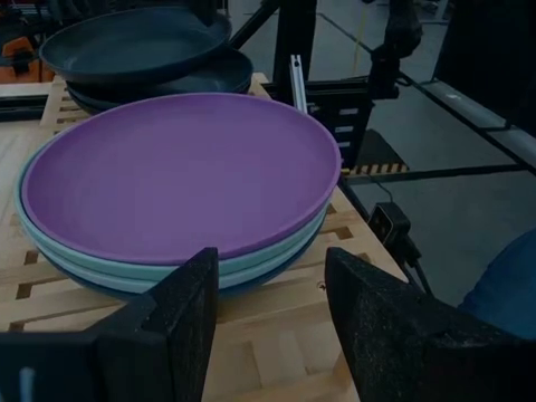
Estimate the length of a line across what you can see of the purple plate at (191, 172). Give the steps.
Physical span ≈ 18.9 cm
Edge pixels: (23, 197), (339, 161)
Apparent span = √((339 − 23)² + (197 − 161)²) = 318 px
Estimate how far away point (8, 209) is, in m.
0.52
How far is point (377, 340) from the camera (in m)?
0.07
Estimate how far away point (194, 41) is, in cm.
46.6
